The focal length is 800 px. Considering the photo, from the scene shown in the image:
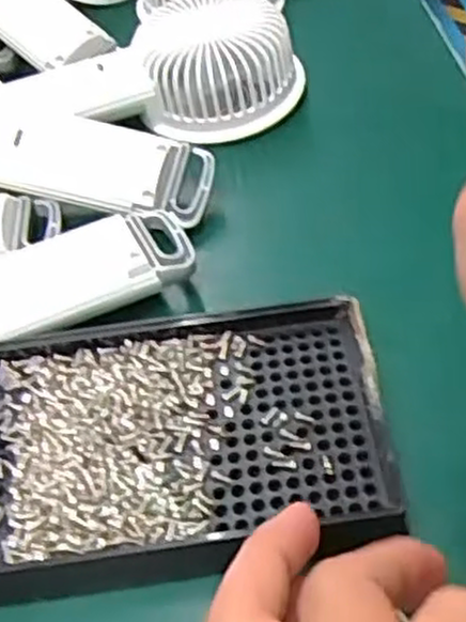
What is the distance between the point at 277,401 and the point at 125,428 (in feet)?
0.174

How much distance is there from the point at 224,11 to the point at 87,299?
182 millimetres

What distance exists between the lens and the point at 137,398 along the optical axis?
28.2 cm

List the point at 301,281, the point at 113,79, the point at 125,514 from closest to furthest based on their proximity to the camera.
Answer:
the point at 125,514, the point at 301,281, the point at 113,79

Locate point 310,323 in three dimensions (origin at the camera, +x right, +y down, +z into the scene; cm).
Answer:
(3.0, 0.4, 30.4)

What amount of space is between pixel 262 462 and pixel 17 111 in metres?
0.201

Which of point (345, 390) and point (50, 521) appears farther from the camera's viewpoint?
point (345, 390)

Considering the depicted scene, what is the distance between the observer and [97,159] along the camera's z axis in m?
0.352

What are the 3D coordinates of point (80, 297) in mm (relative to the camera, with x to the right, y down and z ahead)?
(-58, -5, 309)

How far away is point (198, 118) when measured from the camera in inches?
15.51

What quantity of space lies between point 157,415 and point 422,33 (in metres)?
0.289

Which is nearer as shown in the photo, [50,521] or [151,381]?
[50,521]

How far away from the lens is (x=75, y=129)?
0.358 meters

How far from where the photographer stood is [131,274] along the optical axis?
0.313 m

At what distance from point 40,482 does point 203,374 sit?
0.219 ft

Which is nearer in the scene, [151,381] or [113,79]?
[151,381]

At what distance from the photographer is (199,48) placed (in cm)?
38.4

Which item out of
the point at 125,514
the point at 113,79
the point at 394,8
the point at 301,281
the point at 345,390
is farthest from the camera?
the point at 394,8

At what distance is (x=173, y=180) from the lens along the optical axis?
14.07 inches

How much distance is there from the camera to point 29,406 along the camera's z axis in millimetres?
288

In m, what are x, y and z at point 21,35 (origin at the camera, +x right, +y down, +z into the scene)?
(-0.114, -0.149, 0.431)

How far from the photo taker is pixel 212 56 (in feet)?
1.260

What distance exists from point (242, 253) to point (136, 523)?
141mm
